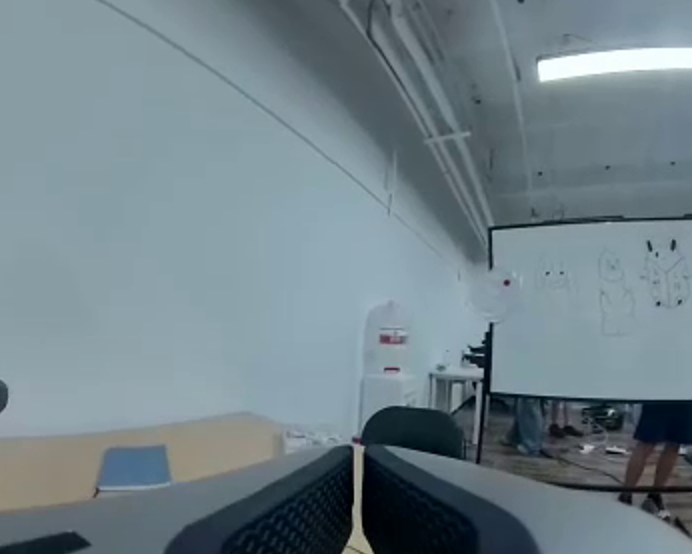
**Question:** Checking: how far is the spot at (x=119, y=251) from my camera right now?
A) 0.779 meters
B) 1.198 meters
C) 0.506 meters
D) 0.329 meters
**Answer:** A

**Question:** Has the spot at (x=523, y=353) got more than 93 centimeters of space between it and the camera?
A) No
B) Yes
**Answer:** B

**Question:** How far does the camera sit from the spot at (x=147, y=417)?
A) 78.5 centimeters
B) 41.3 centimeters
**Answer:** A

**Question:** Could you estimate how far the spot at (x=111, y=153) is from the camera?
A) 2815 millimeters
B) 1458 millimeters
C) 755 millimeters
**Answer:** C

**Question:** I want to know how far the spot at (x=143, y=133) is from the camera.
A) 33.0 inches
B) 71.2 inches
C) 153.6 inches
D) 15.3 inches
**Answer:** A

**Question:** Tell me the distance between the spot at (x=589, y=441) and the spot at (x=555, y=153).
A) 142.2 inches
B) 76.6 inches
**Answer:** A

